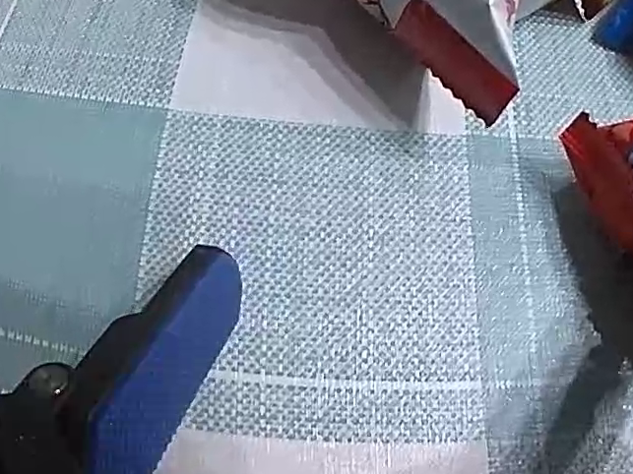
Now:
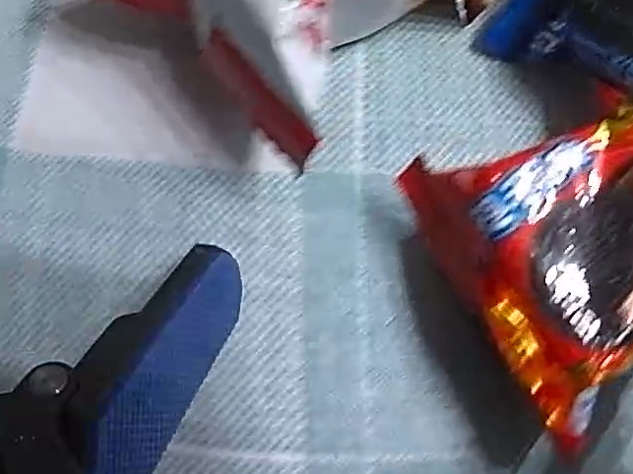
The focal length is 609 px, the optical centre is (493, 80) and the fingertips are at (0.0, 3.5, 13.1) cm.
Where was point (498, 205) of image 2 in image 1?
out of view
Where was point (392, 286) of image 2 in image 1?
[547, 231]
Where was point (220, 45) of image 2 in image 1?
[416, 16]
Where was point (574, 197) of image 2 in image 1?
out of view
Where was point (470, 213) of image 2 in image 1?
[630, 158]
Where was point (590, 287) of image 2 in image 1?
out of view
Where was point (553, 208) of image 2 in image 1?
out of view
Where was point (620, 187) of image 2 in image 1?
out of view
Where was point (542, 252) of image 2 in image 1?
out of view
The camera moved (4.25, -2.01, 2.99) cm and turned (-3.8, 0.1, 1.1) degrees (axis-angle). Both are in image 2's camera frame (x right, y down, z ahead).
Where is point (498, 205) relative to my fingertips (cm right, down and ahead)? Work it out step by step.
Match in image 1: out of view, so can't triangulate
Depth ≈ 13.3 cm
Right of the camera = (x − centre x) × depth / focal length = (498 − 493) × 13.3 / 609 = 0.1 cm
Down from the camera = (y − centre y) × depth / focal length = (205 − 80) × 13.3 / 609 = 2.7 cm
Offset = (right, down, depth) − fingertips = (0.1, 2.7, 13.3) − (0.0, 3.5, 13.1) = (0.1, -0.8, 0.2) cm
Between the fingers? yes
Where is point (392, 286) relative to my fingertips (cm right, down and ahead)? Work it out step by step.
Match in image 1: (547, 231)
Lens distortion: small
With the camera's turn undone = (547, 231) rotated by (3.8, -0.1, -1.1) degrees = (548, 188)
Parallax in x = 548 − 392 = 156 px
Pixels from centre = 548 − 493 = 55 px
Depth = (focal length × move right − pixels from centre × move ahead) / parallax = (609 × 4.25 − 55 × 2.99) / 156 = (2588.25 − 164.45) / 156 = 2423.8 / 156 = 15.5 cm
Right of the camera ≈ -2.7 cm
Down from the camera ≈ 5.6 cm
Offset = (right, down, depth) − fingertips = (-2.7, 5.6, 15.5) − (0.0, 3.5, 13.1) = (-2.7, 2.1, 2.4) cm
Between the fingers? no
